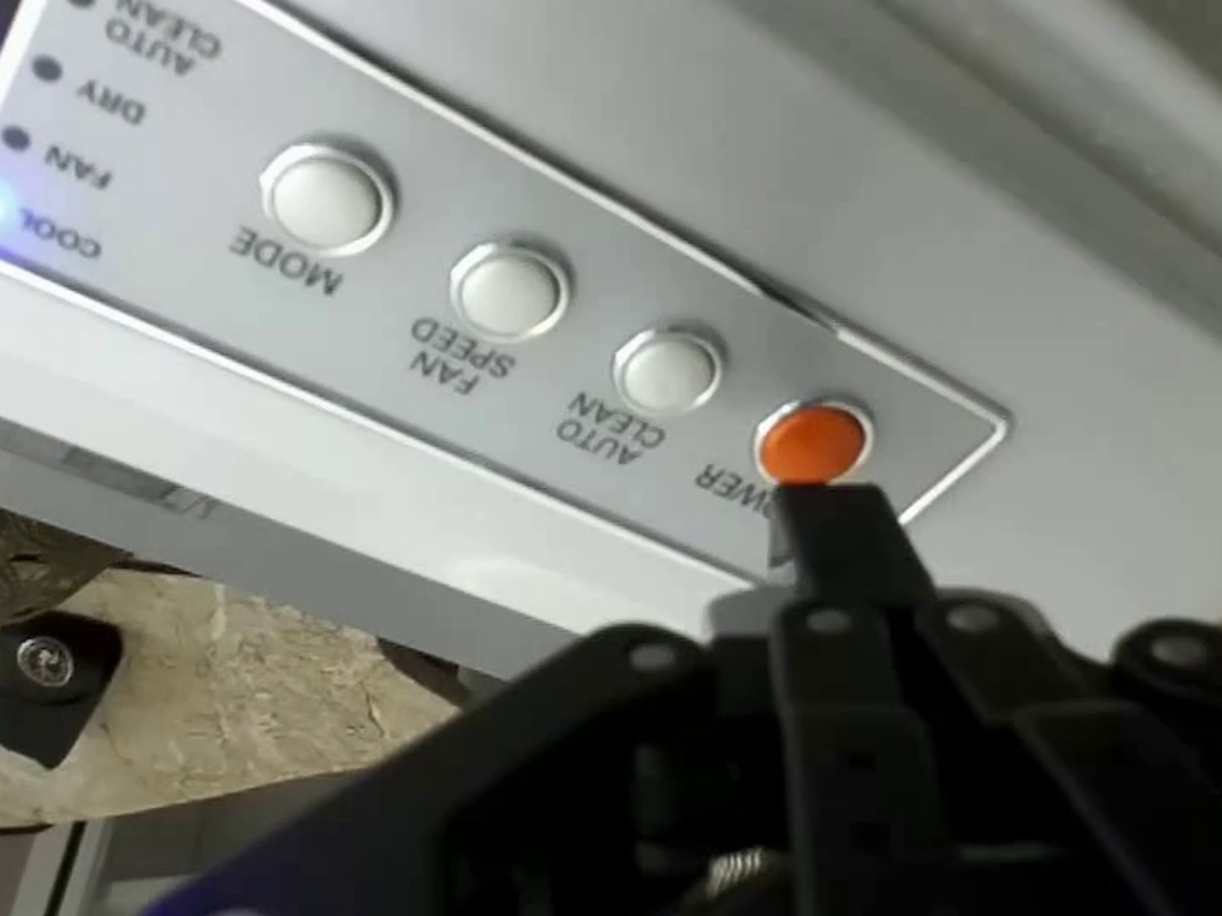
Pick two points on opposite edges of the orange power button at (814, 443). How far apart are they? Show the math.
Actual span ≈ 1.8 cm
Edges: (753, 443), (870, 443)
Span in pixels = 870 - 753 = 117 px
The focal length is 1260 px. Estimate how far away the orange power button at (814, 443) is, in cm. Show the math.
Distance from the camera = focal length * actual span / span in pixels = 1260 * 1.8 / 117 = 19.4 cm
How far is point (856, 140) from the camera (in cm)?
15.9
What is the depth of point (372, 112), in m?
0.149
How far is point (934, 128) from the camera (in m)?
0.163
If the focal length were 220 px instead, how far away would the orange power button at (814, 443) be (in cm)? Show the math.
Distance from the camera = focal length * actual span / span in pixels = 220 * 1.8 / 117 = 3.4 cm
